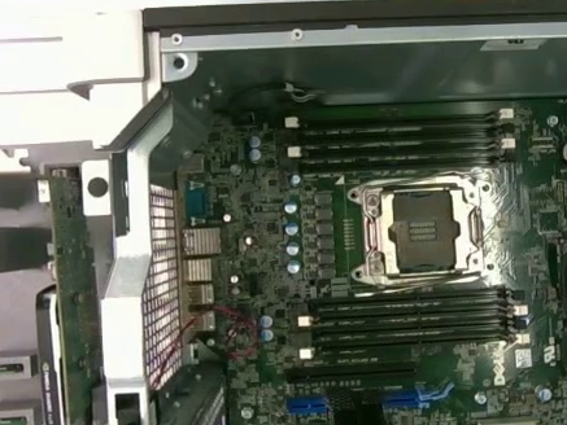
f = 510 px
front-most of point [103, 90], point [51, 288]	point [103, 90]
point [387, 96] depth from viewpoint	344 mm
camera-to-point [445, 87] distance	322 mm
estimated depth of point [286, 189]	358 mm
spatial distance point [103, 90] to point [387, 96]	193 mm
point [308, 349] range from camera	339 mm
